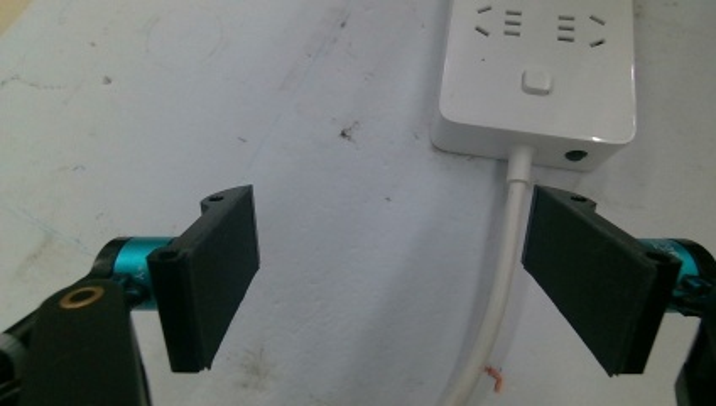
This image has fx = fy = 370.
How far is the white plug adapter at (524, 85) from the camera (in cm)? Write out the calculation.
Physical size ≈ 8.6 cm
Endpoints: (441, 85), (632, 85)
Size in the image = 632 − 441 = 191 px
Depth = focal length × physical size ÷ size in the image = 370 × 8.6 ÷ 191 = 16.7 cm
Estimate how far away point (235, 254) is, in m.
0.093
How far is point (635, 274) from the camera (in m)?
0.069
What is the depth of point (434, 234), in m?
0.180
